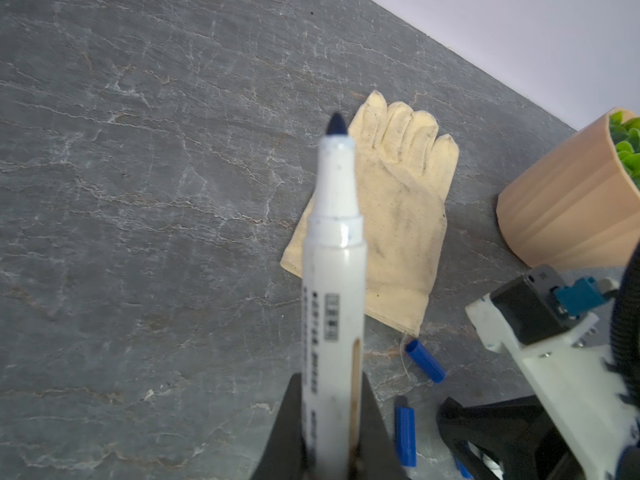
Question: Need the farther of the spot at pixel <248, 423> and the spot at pixel <403, 242> from the camera.
[A] the spot at pixel <248, 423> [B] the spot at pixel <403, 242>
Answer: [B]

Question: What's the depth to the spot at pixel <485, 315>?
[A] 0.28 metres [B] 0.16 metres
Answer: [B]

Question: Depth reading at the spot at pixel <189, 112>?
[A] 0.24 metres [B] 0.47 metres
Answer: [A]

Question: distance the spot at pixel <465, 87> and the spot at pixel <248, 423>
[A] 0.48 metres [B] 0.91 metres [C] 1.72 metres
Answer: [A]

Question: Guess how far the spot at pixel <546, 321> is from the lens.
[A] 0.03 metres [B] 0.06 metres [C] 0.01 metres [D] 0.14 metres
Answer: [D]

Question: For this photo, is the spot at pixel <465, 87> or the spot at pixel <115, 312> closer to the camera?
[A] the spot at pixel <465, 87> [B] the spot at pixel <115, 312>
Answer: [B]

